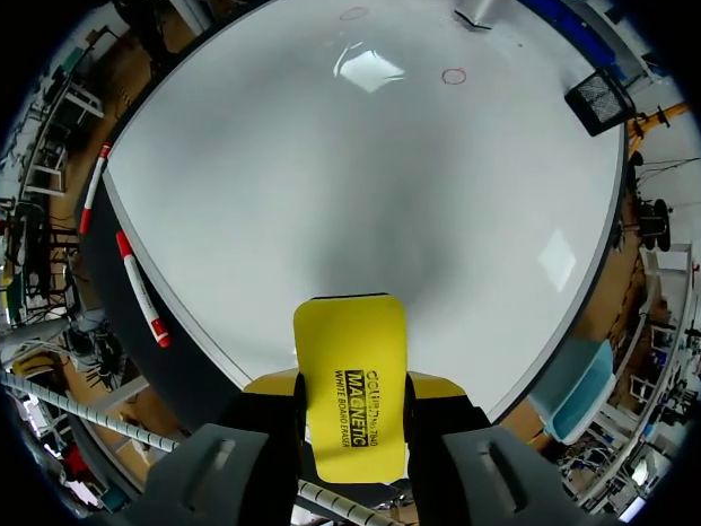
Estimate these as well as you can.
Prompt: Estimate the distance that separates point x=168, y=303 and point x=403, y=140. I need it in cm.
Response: 25.6

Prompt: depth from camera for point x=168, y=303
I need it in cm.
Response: 17.7

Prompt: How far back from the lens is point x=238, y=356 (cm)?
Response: 17.4

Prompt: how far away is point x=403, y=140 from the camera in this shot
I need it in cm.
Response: 17.2

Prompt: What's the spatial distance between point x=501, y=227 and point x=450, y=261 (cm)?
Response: 5.8

